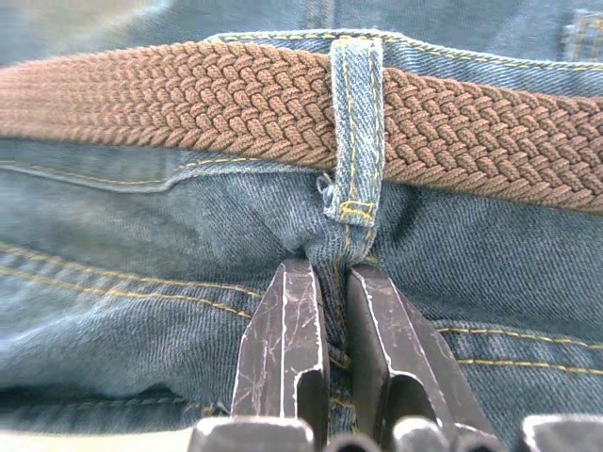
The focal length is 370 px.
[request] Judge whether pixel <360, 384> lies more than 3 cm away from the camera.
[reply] Yes
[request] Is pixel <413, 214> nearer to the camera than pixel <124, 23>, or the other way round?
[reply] pixel <413, 214>
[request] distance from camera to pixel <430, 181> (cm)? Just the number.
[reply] 9.2
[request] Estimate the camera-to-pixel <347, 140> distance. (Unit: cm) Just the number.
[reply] 8.6
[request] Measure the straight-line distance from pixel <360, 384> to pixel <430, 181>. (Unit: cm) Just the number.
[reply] 5.1
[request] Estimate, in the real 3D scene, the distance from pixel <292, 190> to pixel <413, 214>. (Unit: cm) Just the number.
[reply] 3.2
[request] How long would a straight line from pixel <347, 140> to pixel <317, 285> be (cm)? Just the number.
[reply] 3.4
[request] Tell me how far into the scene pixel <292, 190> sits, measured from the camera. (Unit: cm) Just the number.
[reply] 9.6
